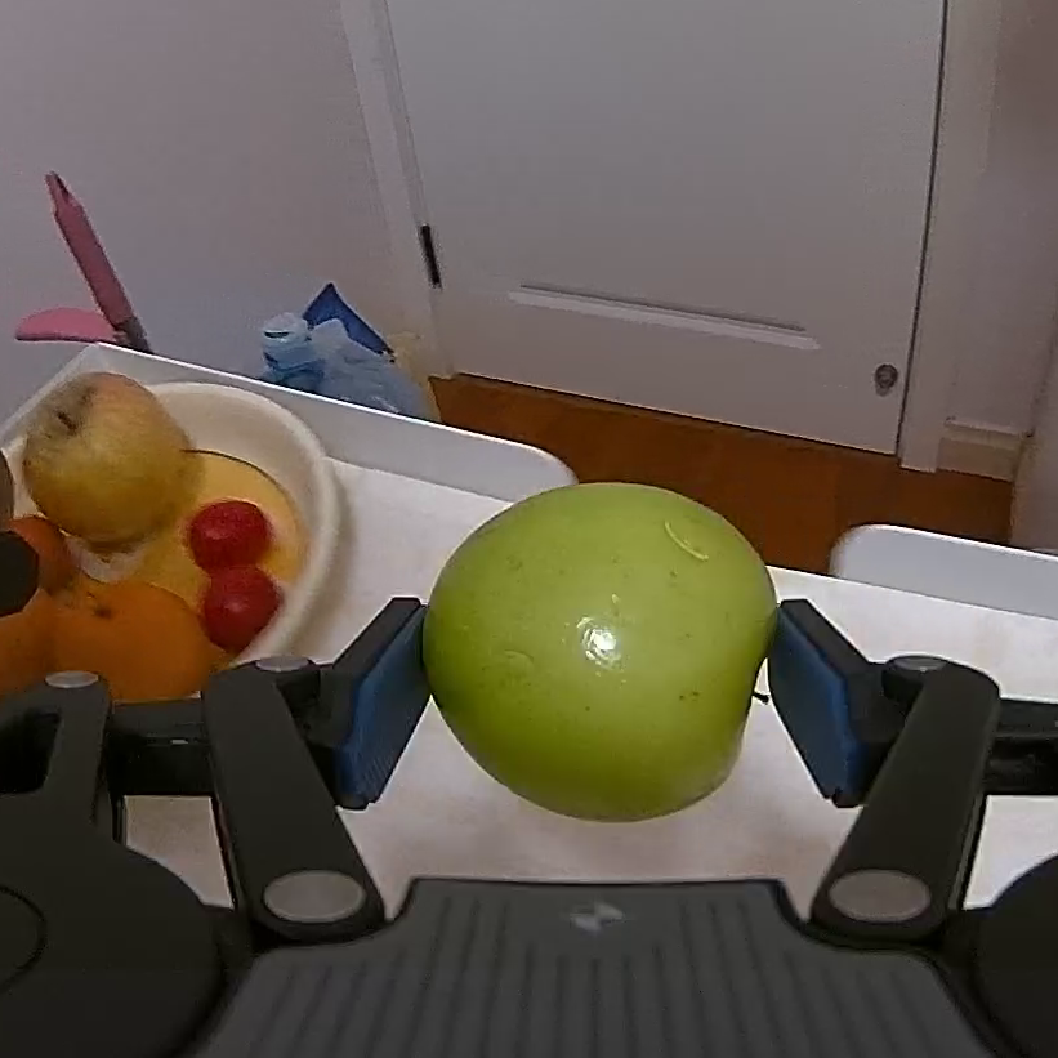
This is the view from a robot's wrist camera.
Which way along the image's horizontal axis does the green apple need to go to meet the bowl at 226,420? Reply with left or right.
left
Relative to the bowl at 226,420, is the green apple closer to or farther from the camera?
closer
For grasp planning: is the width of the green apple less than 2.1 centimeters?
No.
